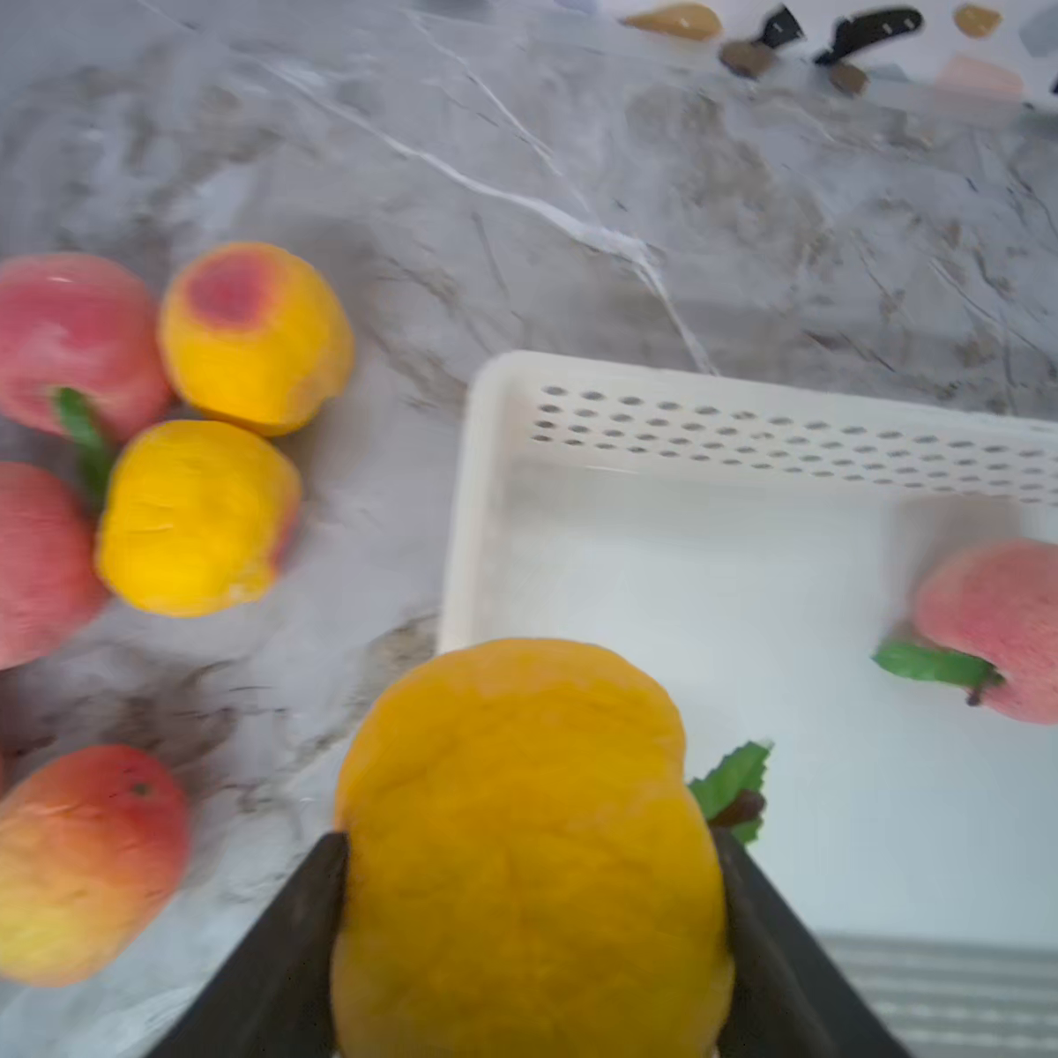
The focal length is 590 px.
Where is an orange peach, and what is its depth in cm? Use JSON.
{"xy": [72, 868], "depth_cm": 18.6}
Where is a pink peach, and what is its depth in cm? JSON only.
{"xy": [1018, 604], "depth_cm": 23.1}
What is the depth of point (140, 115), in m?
0.30
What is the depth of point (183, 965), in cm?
23.9
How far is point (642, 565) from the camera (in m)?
0.28
